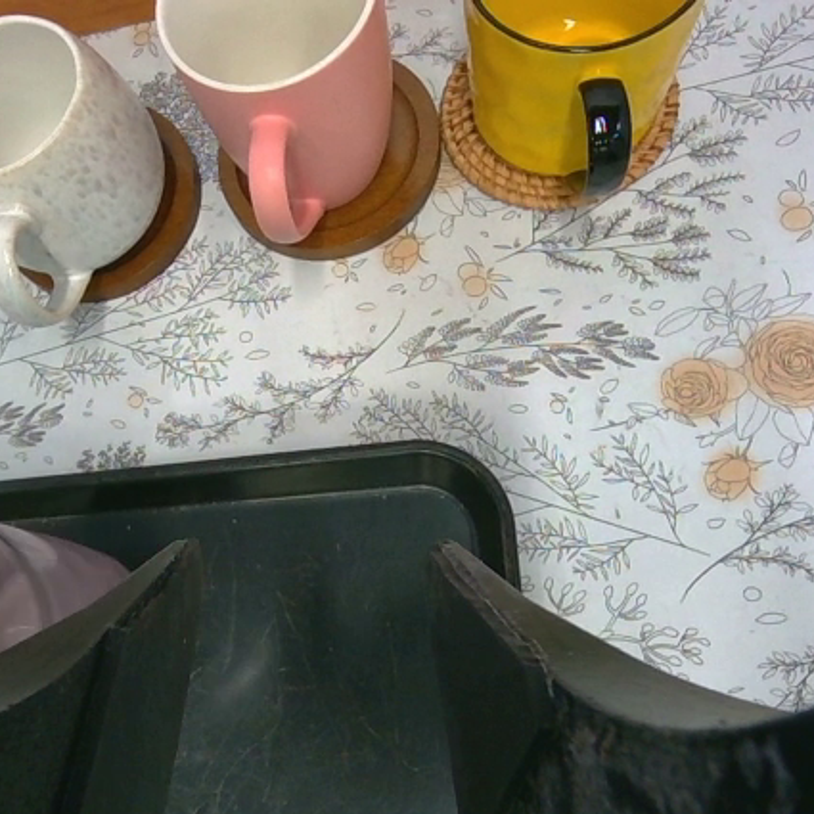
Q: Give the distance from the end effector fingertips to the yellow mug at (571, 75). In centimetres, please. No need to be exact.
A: 22
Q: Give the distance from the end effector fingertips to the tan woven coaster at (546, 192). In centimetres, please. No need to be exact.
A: 26
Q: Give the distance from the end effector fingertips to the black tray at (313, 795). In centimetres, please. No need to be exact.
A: 20
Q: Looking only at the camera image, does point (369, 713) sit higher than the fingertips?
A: no
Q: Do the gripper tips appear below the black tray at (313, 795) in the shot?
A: no
